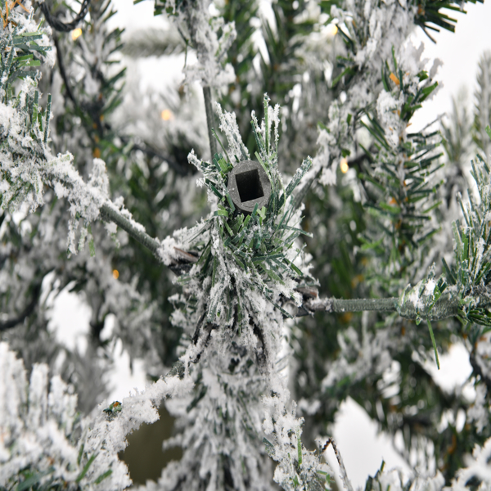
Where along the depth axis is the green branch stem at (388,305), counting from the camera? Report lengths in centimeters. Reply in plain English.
It's 27.6 centimeters away.
